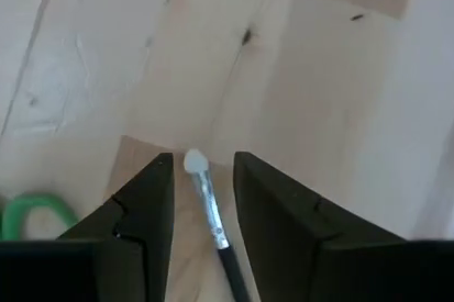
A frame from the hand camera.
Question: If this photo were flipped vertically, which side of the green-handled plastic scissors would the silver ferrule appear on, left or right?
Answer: right

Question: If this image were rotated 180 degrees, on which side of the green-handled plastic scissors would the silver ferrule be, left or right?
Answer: left

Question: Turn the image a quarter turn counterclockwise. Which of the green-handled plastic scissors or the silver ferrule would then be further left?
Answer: the silver ferrule

